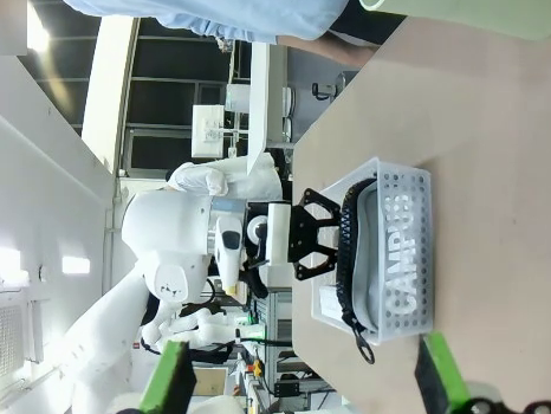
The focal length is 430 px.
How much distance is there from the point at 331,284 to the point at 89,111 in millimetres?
5806

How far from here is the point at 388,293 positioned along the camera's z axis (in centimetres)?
46.5

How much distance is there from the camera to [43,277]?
3.438 meters

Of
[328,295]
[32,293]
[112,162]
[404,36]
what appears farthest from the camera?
[112,162]

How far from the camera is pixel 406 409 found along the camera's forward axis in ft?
1.656

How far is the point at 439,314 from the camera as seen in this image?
1.485 feet

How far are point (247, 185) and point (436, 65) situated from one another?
2033 mm

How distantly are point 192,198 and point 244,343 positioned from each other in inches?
74.44

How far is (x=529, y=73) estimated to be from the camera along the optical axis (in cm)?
31.2

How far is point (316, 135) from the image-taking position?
1.011 meters

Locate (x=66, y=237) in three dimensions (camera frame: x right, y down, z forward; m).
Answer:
(-2.172, 0.306, 4.056)

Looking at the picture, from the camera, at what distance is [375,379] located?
614mm

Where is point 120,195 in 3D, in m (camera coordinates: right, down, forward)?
(-2.238, -0.167, 5.843)

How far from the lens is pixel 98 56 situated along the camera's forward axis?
5639mm

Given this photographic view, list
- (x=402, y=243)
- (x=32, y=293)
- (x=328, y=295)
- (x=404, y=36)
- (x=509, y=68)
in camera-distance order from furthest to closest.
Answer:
1. (x=32, y=293)
2. (x=328, y=295)
3. (x=404, y=36)
4. (x=402, y=243)
5. (x=509, y=68)

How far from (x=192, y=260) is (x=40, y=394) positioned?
3.513 metres

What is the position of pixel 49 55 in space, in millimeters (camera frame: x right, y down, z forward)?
(-3280, -2207, 5292)

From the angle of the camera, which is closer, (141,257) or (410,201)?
(410,201)

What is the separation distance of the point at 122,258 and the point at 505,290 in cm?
581.9

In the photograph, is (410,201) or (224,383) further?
(224,383)

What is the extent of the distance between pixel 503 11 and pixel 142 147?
597.4cm

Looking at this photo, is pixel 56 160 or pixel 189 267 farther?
pixel 56 160

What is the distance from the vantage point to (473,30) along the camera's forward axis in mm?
389
